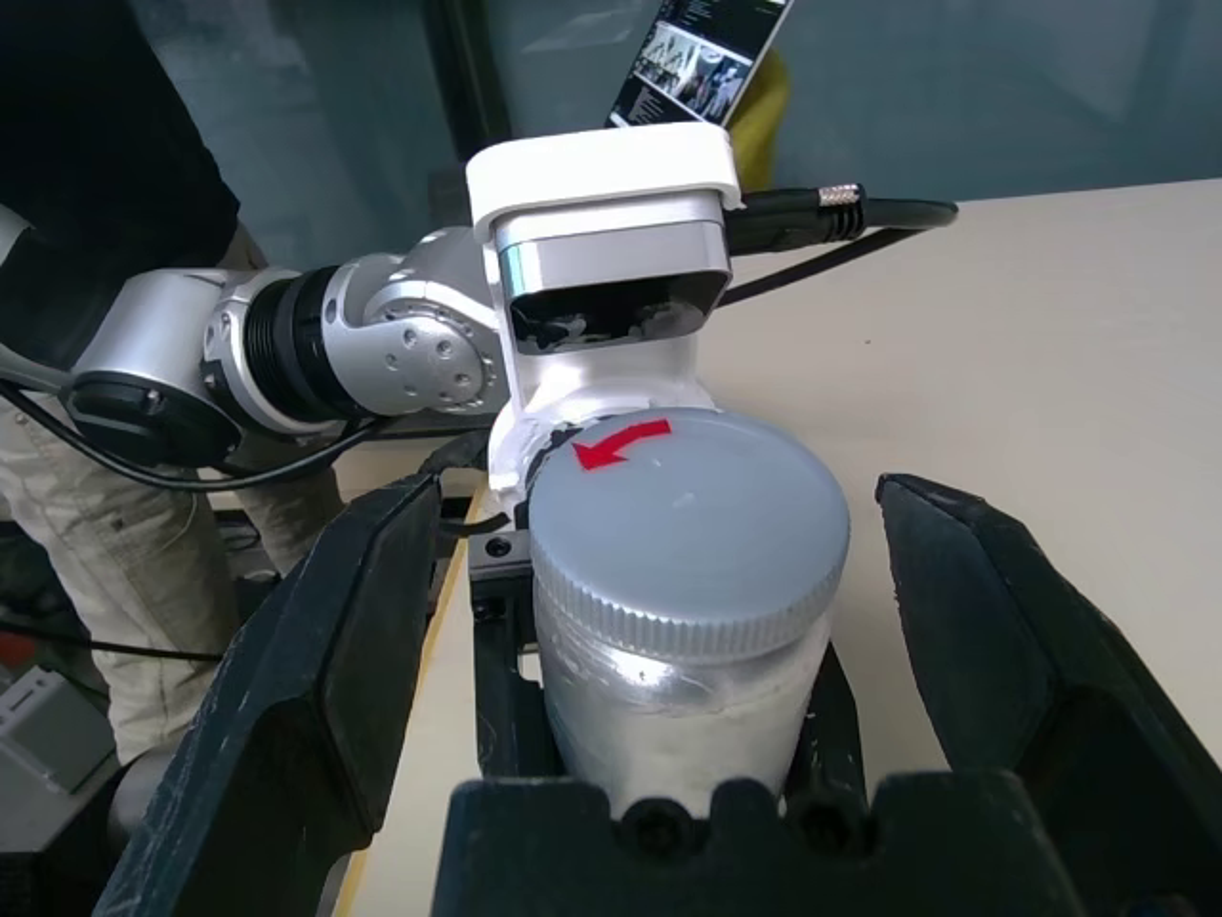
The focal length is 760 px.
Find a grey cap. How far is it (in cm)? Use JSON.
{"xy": [690, 530], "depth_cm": 11.2}
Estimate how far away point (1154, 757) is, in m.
0.068
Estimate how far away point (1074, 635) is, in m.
0.080
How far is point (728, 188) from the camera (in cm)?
14.1
